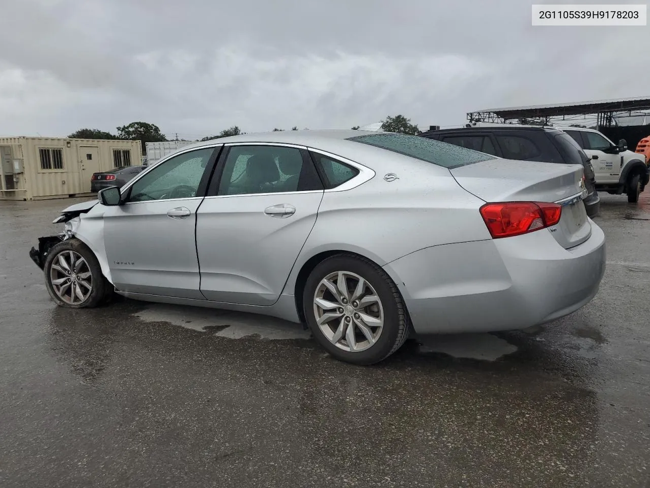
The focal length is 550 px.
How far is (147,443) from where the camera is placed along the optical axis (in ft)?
9.04

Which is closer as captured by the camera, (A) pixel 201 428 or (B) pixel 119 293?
(A) pixel 201 428

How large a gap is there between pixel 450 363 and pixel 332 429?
1.13 m

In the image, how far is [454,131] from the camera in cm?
866

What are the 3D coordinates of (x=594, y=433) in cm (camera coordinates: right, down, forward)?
(134, 94, 272)

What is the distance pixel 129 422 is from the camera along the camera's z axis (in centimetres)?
298

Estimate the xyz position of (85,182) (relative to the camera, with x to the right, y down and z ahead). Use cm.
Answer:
(-974, -250, 2227)

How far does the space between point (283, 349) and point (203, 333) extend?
79 cm

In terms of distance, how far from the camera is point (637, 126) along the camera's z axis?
104 ft

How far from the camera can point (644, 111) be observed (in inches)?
1344

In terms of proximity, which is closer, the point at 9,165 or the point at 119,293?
the point at 119,293

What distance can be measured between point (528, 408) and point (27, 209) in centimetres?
1678

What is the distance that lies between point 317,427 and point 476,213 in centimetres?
146

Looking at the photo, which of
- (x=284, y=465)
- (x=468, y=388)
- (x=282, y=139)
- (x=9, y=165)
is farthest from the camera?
(x=9, y=165)

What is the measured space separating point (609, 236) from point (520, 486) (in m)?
7.10

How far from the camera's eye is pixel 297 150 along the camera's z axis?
3.91 m

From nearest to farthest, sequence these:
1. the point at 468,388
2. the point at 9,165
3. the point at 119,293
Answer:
the point at 468,388, the point at 119,293, the point at 9,165

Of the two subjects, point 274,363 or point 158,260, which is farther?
point 158,260

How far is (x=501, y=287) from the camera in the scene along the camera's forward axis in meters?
3.07

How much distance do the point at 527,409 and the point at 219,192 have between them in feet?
8.53

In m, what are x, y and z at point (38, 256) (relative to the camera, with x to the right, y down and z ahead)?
(-2.88, 0.13, 5.50)

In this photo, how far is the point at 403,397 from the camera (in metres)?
3.17

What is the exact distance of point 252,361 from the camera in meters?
3.78
